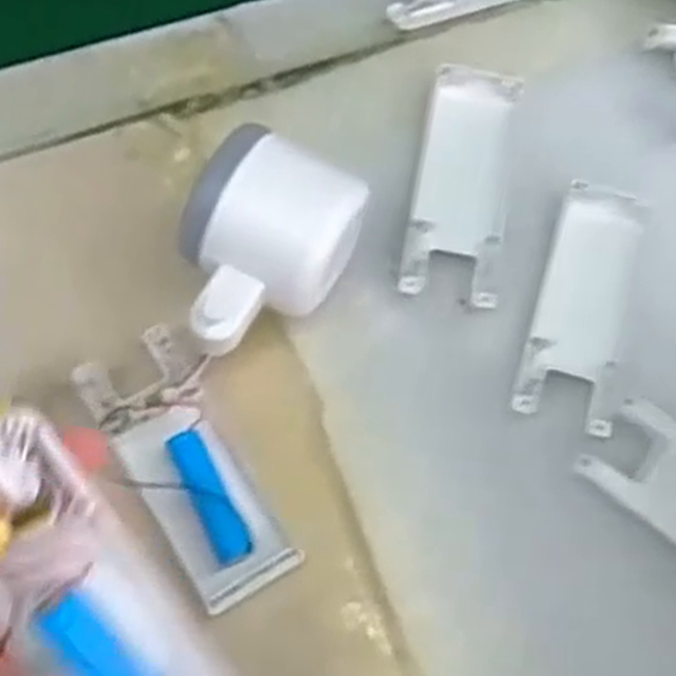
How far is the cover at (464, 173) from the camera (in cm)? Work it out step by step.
Edge pixels: (506, 77), (470, 307)
Physical size ≈ 9.8 cm
Apparent size = √((506 − 470)² + (307 − 77)²) = 233 px
Focal length ≈ 1060 px
Distance = focal length × physical size ÷ apparent size = 1060 × 9.8 ÷ 233 = 44.6 cm
